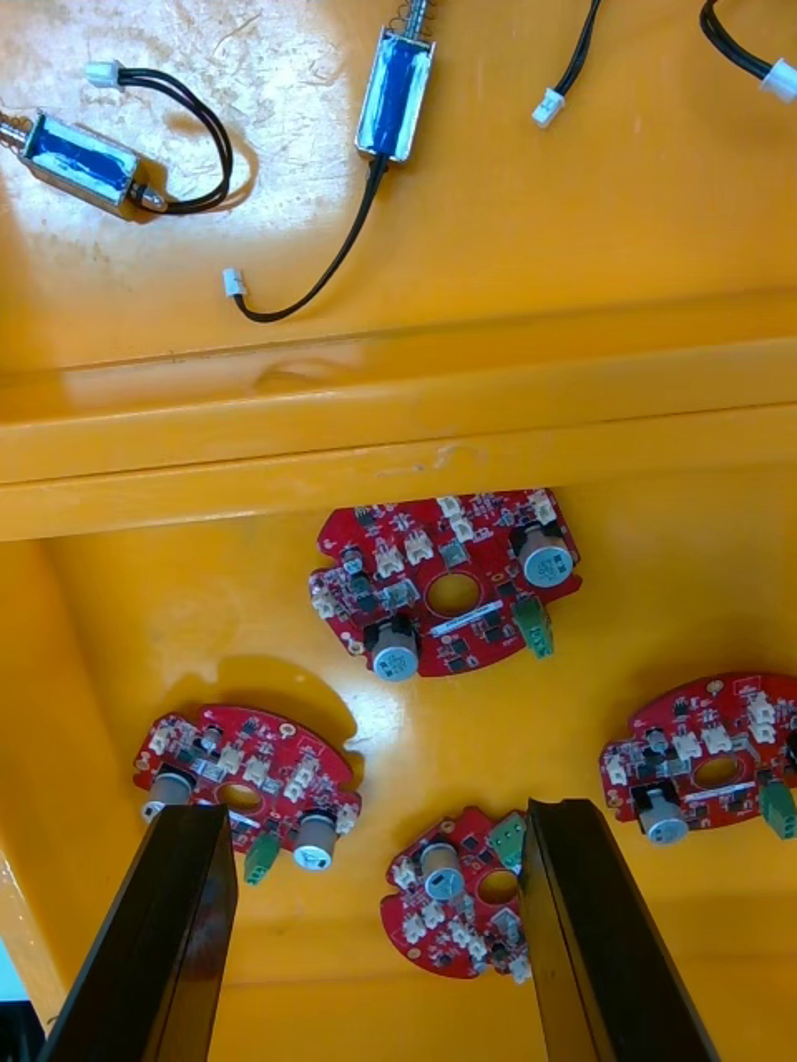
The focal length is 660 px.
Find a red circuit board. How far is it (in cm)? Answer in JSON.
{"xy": [281, 772], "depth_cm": 25.7}
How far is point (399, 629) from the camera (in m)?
0.23
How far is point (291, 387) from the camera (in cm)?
15.9
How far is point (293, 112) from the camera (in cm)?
18.8
